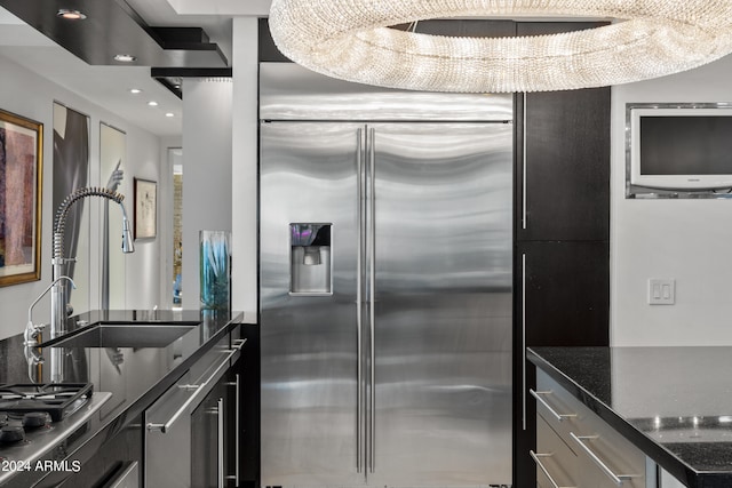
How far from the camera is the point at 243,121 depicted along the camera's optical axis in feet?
10.9

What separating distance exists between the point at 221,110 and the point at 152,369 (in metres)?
2.53

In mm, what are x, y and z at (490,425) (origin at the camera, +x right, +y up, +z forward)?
(606, -887, 3311)

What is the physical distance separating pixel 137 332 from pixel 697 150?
2.74m

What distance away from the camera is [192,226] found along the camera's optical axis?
4.08 meters

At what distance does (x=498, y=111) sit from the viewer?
330 cm

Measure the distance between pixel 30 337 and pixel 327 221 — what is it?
1449 millimetres

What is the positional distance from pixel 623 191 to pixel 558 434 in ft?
5.53

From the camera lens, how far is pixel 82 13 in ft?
9.16

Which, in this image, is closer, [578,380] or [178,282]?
[578,380]

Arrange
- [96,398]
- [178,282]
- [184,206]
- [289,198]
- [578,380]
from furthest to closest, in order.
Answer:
1. [178,282]
2. [184,206]
3. [289,198]
4. [578,380]
5. [96,398]

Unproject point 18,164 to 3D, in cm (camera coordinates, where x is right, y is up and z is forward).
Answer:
(-227, 52, 443)

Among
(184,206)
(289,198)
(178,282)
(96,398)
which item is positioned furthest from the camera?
(178,282)

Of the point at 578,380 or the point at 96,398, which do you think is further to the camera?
the point at 578,380

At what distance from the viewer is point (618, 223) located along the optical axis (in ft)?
11.0

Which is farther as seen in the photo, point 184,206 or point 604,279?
point 184,206

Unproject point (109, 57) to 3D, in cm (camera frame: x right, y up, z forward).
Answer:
(-135, 98, 357)

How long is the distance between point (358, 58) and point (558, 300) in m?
2.01

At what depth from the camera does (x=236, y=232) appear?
3.32m

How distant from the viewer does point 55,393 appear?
4.71ft

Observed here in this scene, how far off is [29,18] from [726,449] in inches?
114

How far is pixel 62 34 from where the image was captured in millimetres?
3109

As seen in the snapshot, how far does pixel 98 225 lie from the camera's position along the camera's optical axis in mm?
5949
